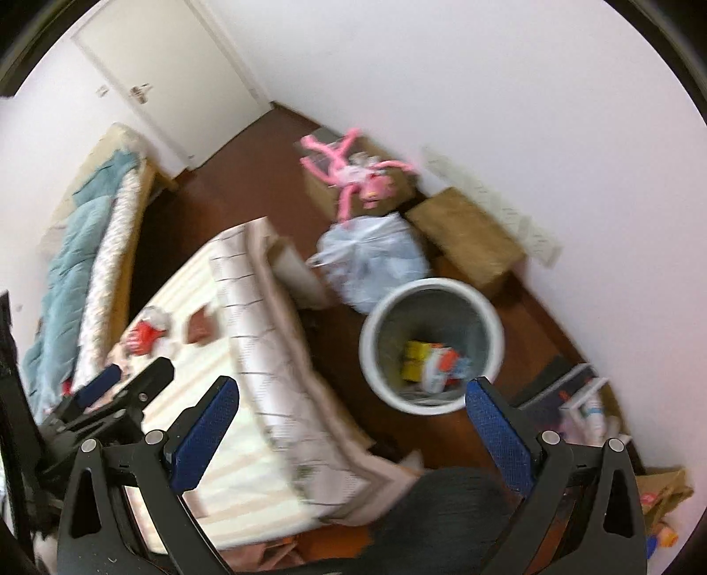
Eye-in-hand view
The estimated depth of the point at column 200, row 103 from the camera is 59in.
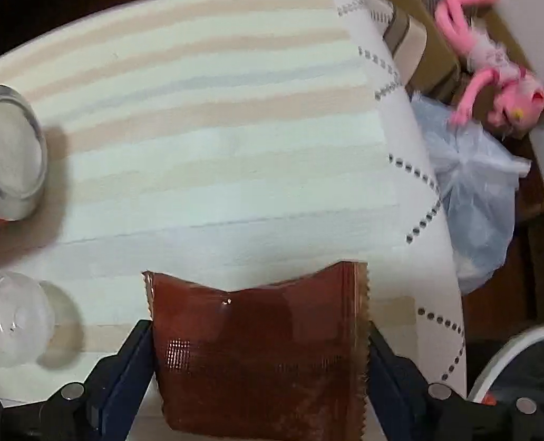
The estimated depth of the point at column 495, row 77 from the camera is 17in.
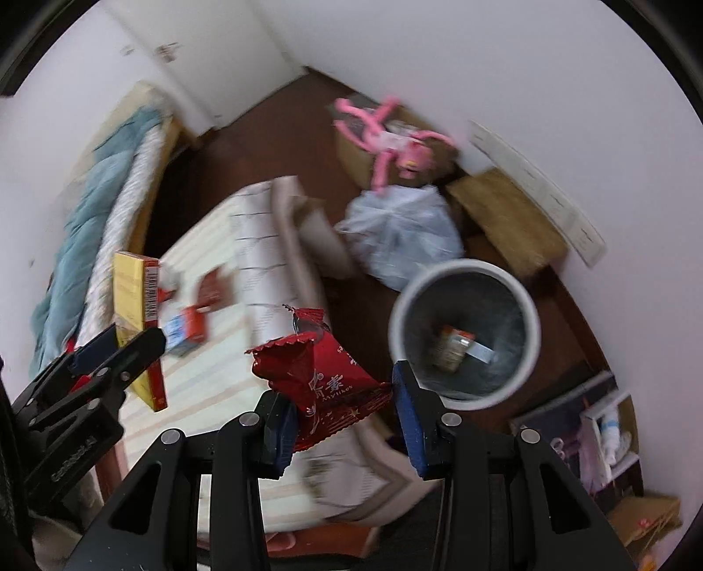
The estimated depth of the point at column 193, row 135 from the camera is 67in.
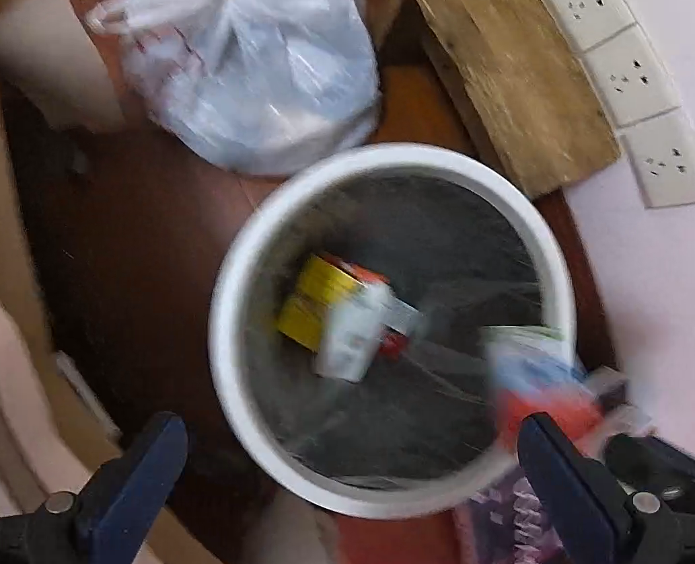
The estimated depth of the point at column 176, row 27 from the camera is 14in.
